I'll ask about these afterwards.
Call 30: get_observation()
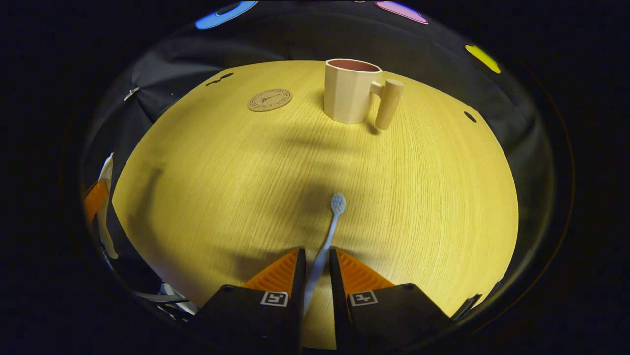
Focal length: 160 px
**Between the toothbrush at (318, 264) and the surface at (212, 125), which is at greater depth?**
surface at (212, 125)

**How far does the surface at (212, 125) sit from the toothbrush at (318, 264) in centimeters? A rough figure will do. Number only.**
32

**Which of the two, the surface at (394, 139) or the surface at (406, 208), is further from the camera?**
surface at (394, 139)

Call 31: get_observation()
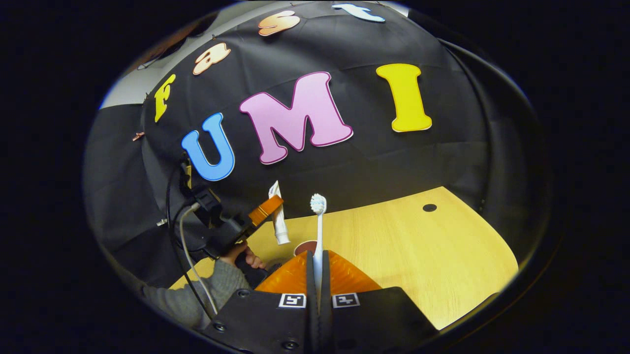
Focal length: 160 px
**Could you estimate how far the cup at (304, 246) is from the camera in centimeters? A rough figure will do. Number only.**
41

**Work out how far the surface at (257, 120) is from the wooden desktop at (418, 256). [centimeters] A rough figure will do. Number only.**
75

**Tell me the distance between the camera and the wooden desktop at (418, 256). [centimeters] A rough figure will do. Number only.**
31

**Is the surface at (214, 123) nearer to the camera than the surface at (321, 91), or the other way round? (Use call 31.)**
surface at (321, 91)

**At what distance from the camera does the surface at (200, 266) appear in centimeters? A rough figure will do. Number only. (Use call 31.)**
47

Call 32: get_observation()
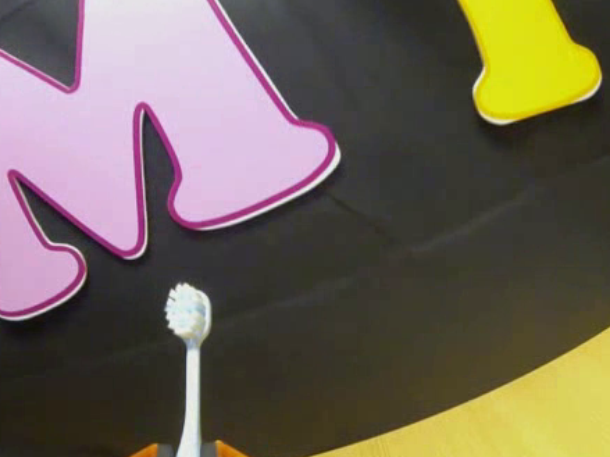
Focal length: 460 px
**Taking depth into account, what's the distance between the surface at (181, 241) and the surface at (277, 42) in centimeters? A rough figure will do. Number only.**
22

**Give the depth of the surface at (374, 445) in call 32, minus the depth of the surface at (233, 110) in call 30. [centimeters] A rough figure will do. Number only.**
21

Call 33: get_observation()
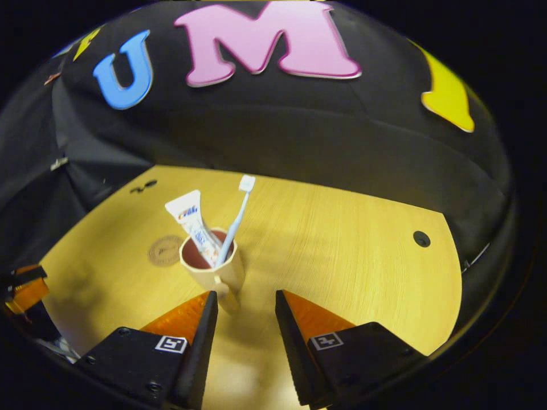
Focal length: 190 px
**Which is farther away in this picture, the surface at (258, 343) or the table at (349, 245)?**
table at (349, 245)

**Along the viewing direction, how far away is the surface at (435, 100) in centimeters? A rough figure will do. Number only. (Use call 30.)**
29

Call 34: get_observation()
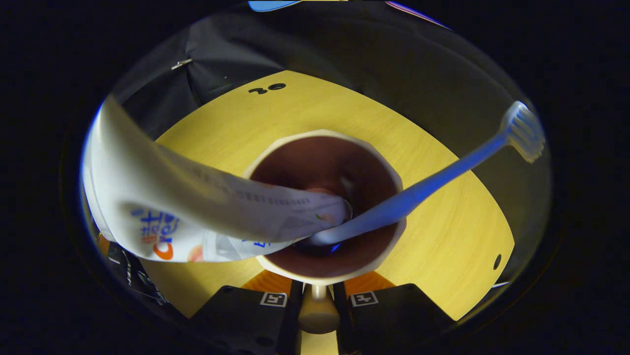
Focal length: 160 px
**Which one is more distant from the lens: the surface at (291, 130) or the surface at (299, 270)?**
surface at (291, 130)

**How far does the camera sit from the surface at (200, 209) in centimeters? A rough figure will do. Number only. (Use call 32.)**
39

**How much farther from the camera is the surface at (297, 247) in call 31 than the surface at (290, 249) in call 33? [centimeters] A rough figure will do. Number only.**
6

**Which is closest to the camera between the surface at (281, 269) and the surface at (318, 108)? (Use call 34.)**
surface at (281, 269)

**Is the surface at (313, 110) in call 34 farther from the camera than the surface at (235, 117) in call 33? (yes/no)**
no

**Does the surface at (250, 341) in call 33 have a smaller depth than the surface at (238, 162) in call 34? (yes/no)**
yes

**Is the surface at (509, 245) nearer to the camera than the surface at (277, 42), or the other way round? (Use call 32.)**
surface at (277, 42)

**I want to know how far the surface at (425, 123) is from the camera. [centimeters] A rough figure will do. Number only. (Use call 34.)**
29

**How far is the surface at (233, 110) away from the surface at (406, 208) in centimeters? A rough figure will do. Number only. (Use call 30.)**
36

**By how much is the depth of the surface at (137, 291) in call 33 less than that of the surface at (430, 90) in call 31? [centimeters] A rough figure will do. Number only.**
15

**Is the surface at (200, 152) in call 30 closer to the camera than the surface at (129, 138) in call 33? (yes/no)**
yes

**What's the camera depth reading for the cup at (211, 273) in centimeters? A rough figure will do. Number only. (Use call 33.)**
19

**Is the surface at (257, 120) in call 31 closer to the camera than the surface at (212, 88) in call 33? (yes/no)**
no

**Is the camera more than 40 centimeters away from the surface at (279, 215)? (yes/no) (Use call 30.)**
no

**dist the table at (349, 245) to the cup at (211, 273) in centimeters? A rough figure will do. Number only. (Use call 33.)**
28

